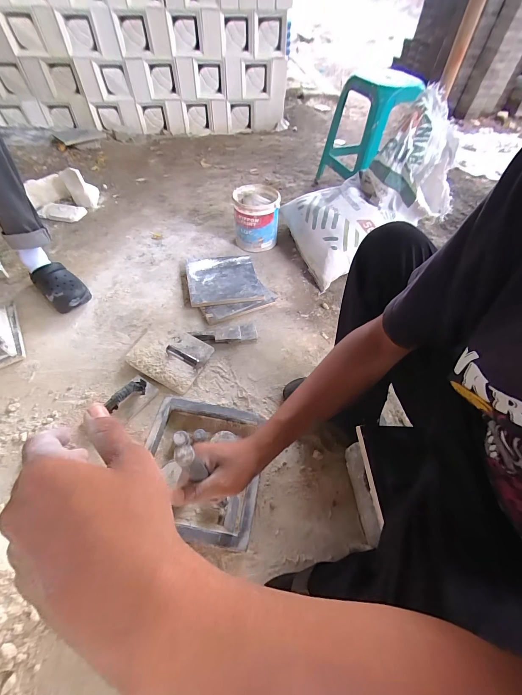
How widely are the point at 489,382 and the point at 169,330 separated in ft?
2.582

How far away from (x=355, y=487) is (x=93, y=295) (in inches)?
37.17

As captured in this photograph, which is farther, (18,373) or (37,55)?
(37,55)

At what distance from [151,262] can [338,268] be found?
0.690 meters

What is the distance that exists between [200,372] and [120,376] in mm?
223

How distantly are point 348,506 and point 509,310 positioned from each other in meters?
0.578

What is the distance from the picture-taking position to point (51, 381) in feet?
2.507

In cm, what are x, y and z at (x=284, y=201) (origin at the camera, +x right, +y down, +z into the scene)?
(12.3, -76.4, 150.0)

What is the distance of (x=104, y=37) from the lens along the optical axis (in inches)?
50.91

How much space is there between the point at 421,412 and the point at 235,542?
381 millimetres

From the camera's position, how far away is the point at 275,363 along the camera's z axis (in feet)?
2.812

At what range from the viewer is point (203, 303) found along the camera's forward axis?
0.943 metres

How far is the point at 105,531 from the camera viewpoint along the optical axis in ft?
0.442

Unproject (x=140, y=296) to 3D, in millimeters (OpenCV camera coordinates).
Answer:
(-402, -169, 957)

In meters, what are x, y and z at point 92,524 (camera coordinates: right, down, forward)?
(-0.080, 0.084, 0.136)

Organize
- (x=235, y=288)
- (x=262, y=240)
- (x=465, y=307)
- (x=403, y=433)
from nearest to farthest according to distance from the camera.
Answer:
(x=465, y=307), (x=403, y=433), (x=235, y=288), (x=262, y=240)

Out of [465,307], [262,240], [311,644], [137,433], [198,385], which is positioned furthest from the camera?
[262,240]

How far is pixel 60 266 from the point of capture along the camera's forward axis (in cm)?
88.5

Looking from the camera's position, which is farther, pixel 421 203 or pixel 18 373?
pixel 421 203

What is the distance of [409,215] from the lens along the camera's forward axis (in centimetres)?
107.3

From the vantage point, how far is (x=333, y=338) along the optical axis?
0.925m

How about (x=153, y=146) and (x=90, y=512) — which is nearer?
(x=90, y=512)

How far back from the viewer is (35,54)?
1.326 meters
